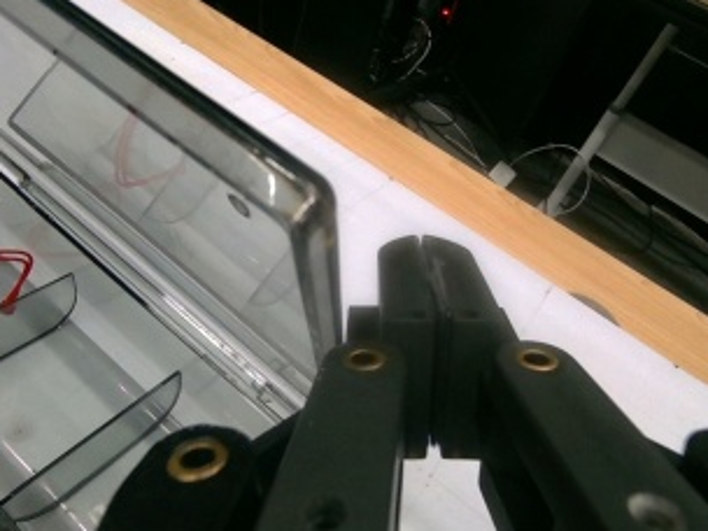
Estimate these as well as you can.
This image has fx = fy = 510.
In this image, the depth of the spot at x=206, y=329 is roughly 0.166 meters.
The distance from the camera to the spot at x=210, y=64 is 0.376 meters.
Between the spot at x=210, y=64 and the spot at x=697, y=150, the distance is 1.387 meters.
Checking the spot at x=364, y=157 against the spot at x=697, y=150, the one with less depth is the spot at x=364, y=157.
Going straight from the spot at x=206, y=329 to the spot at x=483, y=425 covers 0.112 meters.
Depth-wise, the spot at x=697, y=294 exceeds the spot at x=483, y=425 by 1.430 meters.
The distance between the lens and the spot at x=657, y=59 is 1.247 meters.
